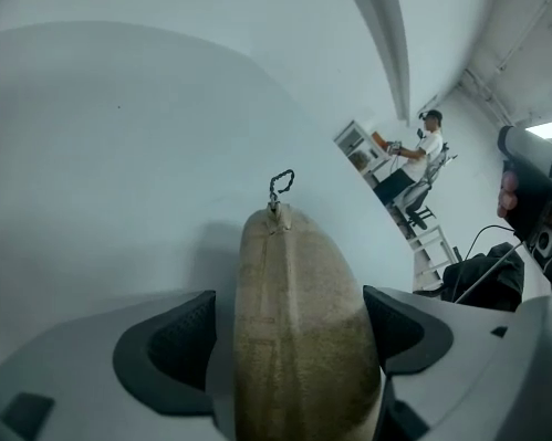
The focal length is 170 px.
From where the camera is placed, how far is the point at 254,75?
46.3 cm

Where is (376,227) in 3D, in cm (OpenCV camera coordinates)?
(23.6, 1.9, 35.5)

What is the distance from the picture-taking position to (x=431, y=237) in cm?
296.0

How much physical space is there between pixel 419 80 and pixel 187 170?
2449 millimetres

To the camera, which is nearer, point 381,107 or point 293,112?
point 293,112

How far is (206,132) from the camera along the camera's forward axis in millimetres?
212

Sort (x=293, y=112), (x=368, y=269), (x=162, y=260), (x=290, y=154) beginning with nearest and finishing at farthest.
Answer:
(x=162, y=260) → (x=368, y=269) → (x=290, y=154) → (x=293, y=112)

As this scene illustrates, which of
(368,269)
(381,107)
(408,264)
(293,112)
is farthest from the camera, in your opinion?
(381,107)

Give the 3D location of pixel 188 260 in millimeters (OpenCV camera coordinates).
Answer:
(-72, 33, 130)

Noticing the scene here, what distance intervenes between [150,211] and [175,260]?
49 millimetres

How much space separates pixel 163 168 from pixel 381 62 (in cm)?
176.5

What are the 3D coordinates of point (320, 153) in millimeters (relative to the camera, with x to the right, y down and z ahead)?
(111, -171, 392)

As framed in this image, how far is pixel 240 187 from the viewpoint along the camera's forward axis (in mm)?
199

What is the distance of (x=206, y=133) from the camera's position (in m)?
0.211

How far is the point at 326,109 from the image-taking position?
128.5 cm

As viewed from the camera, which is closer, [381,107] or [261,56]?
[261,56]

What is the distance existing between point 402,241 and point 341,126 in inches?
72.08

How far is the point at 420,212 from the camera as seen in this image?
120.95 inches

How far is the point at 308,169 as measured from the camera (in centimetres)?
31.4

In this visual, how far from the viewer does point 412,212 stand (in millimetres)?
2996

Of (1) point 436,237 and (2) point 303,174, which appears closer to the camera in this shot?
(2) point 303,174

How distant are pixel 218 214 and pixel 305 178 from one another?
184 millimetres

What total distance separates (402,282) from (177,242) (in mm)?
404
